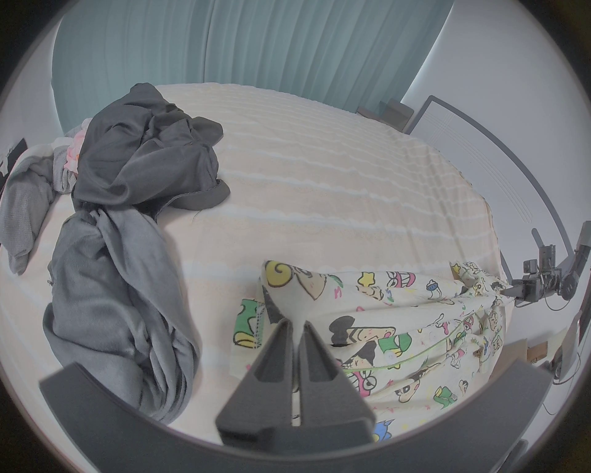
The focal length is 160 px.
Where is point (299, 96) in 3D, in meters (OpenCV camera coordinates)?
(0.037, -1.140, 1.035)

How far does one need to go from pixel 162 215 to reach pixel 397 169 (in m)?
0.618

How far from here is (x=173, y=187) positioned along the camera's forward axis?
4.99 inches

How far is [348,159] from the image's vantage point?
36.2 centimetres

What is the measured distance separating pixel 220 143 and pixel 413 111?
5.387ft

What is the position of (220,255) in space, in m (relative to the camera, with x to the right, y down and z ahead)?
(-0.075, 0.019, 0.152)

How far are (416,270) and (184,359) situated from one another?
306 mm

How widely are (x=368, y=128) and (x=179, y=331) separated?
3.432ft

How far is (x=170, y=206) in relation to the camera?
0.535 ft

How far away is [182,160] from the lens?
0.126 metres

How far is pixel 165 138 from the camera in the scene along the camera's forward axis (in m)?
0.166

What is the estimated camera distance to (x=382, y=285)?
0.527 ft

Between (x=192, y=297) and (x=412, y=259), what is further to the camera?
(x=412, y=259)

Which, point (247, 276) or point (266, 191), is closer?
point (247, 276)

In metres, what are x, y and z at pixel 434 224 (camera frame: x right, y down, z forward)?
(0.356, -0.033, 0.327)

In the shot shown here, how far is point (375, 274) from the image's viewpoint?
0.544ft

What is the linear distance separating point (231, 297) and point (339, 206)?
0.198m

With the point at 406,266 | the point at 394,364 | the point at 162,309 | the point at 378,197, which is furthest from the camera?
the point at 378,197

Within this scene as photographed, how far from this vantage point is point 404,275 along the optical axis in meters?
0.173

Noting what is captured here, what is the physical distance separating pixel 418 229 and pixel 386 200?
0.308ft

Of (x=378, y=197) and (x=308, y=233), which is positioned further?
(x=378, y=197)

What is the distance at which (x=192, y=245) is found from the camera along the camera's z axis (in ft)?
0.488

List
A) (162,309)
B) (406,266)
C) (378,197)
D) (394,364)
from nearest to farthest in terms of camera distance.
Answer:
(162,309)
(394,364)
(406,266)
(378,197)
